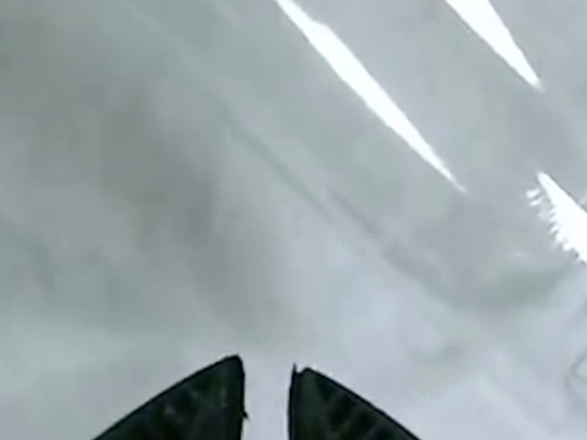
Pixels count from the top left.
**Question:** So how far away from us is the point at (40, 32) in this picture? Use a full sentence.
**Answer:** Measured from the camera, the point at (40, 32) is 134 millimeters away.

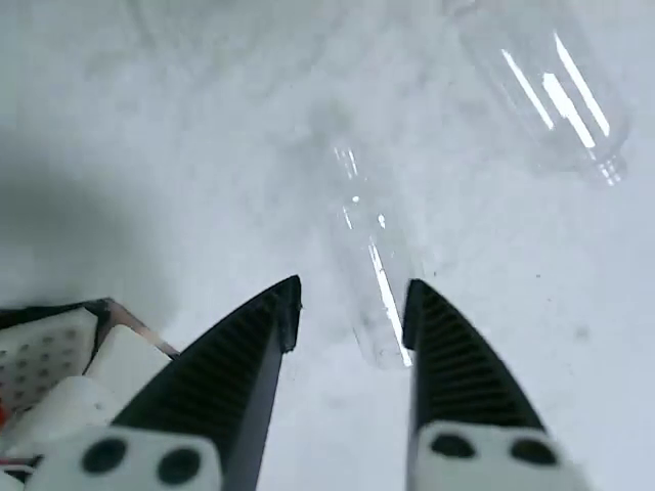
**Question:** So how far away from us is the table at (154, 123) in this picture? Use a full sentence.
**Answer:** Measured from the camera, the table at (154, 123) is 213 millimeters away.

